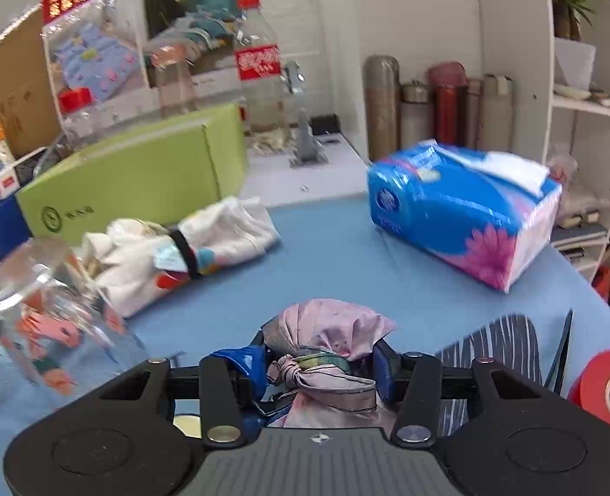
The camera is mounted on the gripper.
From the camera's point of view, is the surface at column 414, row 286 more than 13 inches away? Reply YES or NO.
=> NO
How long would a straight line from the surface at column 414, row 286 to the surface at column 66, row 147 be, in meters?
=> 0.536 meters
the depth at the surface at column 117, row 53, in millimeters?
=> 425 millimeters
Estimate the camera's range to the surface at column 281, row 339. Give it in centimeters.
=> 11.9 centimeters
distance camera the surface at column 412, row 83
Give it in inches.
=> 20.1 inches
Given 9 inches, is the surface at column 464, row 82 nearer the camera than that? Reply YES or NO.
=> NO
